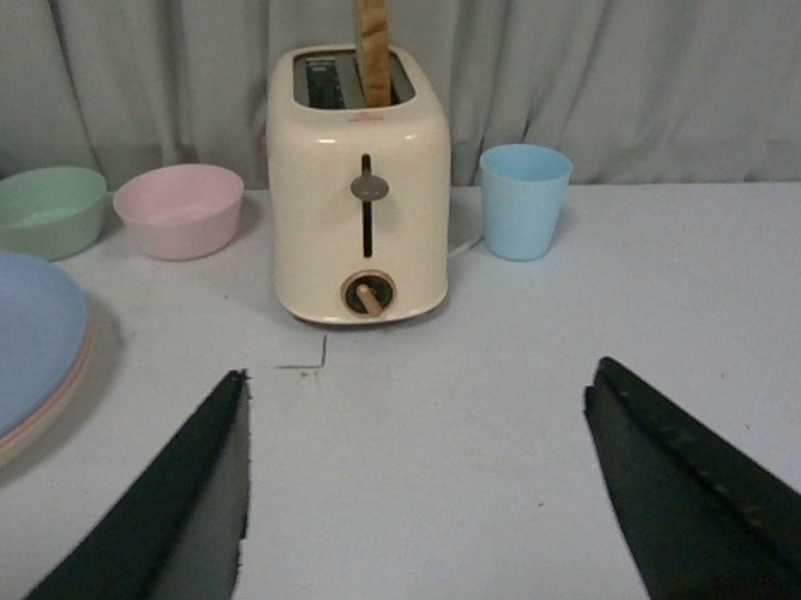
**Which would be less likely to stick out past the edges of a small coaster if placed on it, the light blue cup or the cream toaster?**
The light blue cup

**Interpolating halfway from the light blue cup toward the cream toaster, is the new point to the left or right of where you started?**
Left

**Consider two statements: the light blue cup is to the right of the cream toaster, and the light blue cup is to the left of the cream toaster. Which statement fails, the second claim or the first claim?**
The second claim

